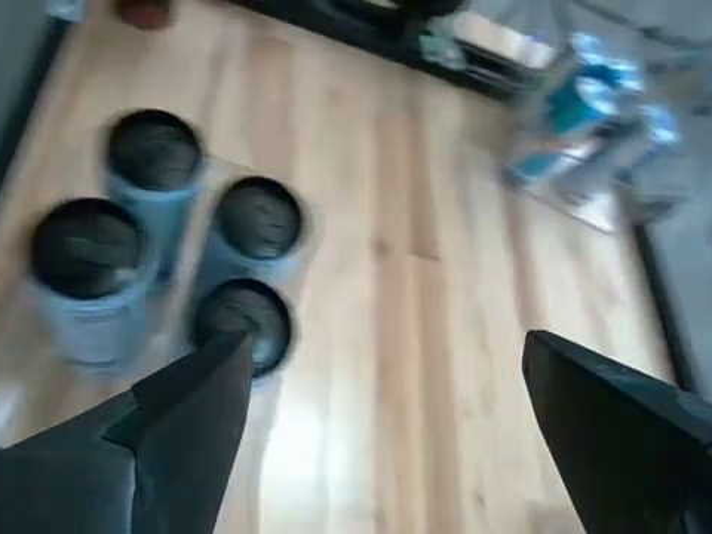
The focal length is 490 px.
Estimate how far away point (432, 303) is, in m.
0.491
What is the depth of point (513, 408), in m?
0.475
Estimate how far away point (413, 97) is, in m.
0.620
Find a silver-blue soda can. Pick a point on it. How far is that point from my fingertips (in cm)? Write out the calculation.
Where the fingertips would meet: at (388, 352), depth: about 10.9 cm
Silver-blue soda can: at (257, 232), depth: about 26.4 cm
Forward = object depth - fingertip depth = 26.4 - 10.9 = 15.5 cm
Right of the fingertips: about -5.7 cm
Down from the fingertips: about -3.9 cm
Distance = sqrt(forward^2 + right^2 + down^2) = sqrt(15.5^2 + (-5.7)^2 + (-3.9)^2) = 17.0 cm
